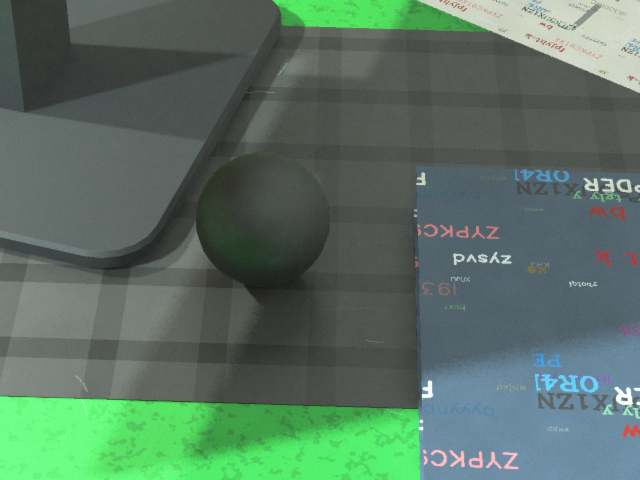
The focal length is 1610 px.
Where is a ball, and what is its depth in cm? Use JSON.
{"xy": [262, 219], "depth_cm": 65.3}
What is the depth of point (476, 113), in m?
0.787
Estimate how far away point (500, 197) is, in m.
0.709
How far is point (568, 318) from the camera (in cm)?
65.3
